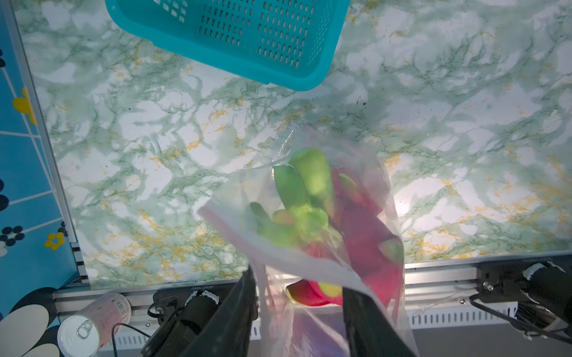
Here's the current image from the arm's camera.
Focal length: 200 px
Input: Horizontal and vertical move so the jaws point at the teal basket at column 248, row 36?
Output: 74 mm to the left / 119 mm up
Input: How far must I push the gripper forward so the fingertips line up with the teal basket at column 248, row 36?
Output: approximately 304 mm
